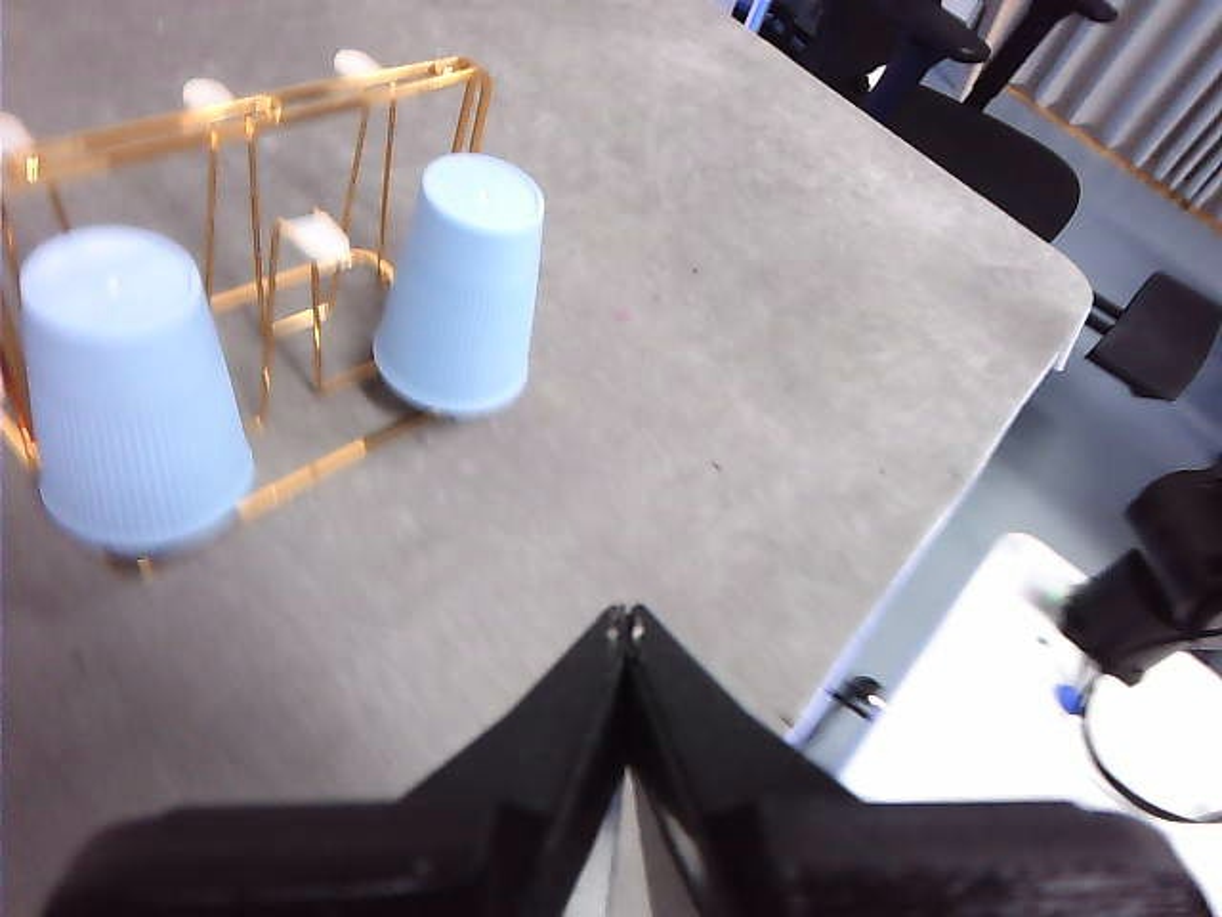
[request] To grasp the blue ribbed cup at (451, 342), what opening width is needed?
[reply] My estimate is 6.5 cm.
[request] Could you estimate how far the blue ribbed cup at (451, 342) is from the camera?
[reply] Somewhere near 41.9 cm.
